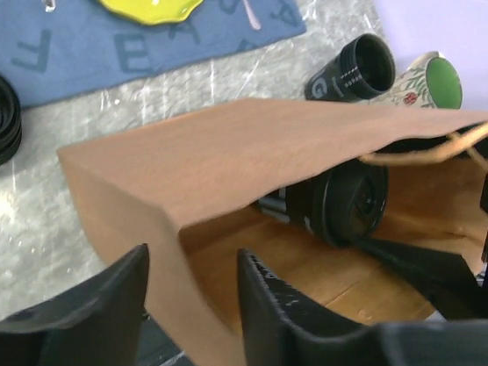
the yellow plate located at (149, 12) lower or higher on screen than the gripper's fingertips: Higher
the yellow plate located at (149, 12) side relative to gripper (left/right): Left
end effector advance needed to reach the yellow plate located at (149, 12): 423 mm
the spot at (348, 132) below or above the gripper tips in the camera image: Above
